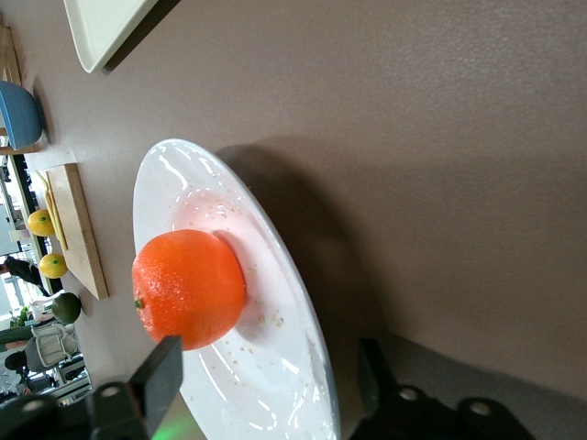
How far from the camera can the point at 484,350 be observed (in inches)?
4.96

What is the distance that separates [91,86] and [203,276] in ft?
1.108

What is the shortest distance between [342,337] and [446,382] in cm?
5.4

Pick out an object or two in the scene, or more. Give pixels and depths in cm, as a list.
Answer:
- plate (183, 193): 23.4 cm

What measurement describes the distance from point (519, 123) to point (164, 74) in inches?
9.61

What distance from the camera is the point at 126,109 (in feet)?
1.119

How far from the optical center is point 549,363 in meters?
0.111

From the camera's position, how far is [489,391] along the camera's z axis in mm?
128

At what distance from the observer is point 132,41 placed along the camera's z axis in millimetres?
293

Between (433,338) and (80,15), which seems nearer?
(433,338)

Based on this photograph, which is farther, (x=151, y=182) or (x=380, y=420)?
(x=151, y=182)

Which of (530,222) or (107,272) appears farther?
(107,272)

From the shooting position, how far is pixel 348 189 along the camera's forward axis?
15.6cm

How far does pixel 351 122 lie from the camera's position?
14.7 centimetres

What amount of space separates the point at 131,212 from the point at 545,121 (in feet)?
1.306

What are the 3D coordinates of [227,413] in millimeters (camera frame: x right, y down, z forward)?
(-51, 145, 266)

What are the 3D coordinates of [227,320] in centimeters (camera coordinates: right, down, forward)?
(-4.1, 5.9, 21.3)

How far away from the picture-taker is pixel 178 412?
17.96 inches
